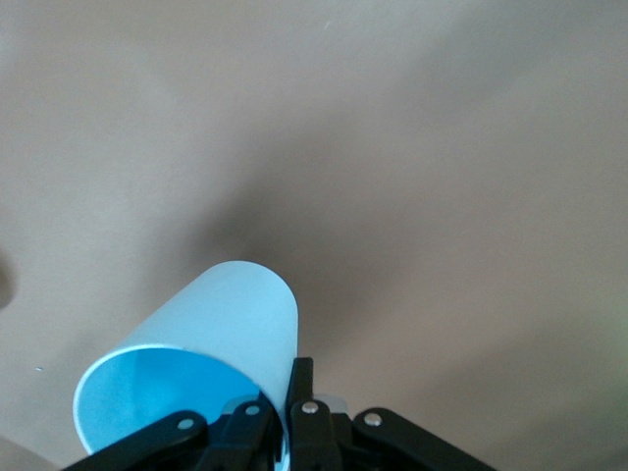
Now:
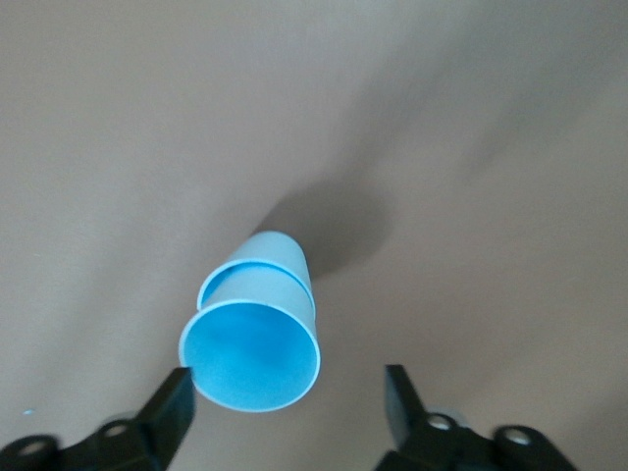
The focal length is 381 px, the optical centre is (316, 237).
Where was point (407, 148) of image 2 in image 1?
[309, 267]
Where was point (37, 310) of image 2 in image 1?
[64, 308]
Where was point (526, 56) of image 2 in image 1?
[381, 236]
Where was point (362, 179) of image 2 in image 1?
[281, 276]
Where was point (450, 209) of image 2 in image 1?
[329, 302]
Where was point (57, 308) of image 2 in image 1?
[78, 309]
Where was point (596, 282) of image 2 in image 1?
[405, 354]
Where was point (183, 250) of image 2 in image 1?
[166, 293]
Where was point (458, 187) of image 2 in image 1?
[335, 292]
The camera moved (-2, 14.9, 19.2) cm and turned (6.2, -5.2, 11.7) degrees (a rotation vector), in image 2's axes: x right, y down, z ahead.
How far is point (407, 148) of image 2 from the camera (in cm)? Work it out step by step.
In image 1: (309, 267)
Lens distortion: small
With the camera's turn undone = (309, 267) rotated by (-6.2, 5.2, -11.7) degrees = (354, 306)
Shift in y = 306 − 148 = 158 px
Pixels from centre = 306 − 237 = 69 px
Depth = (focal length × move down − pixels from centre × move ahead) ÷ shift = (381 × 14.9 − 69 × 19.2) ÷ 158 = (5676.9 − 1324.8) ÷ 158 = 4352.1 ÷ 158 = 27.5 cm
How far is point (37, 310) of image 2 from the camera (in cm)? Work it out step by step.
In image 1: (64, 308)
Lens distortion: small
With the camera's turn undone = (64, 308) rotated by (-6.2, 5.2, -11.7) degrees = (127, 392)
Shift in x = 127 − 37 = 90 px
Pixels from centre = 127 − 316 = -189 px
Depth = (focal length × move right − pixels from centre × move ahead) ÷ shift = (381 × (-2) − (-189) × 19.2) ÷ 90 = (-762 − (-3628.8)) ÷ 90 = 2866.8 ÷ 90 = 31.9 cm
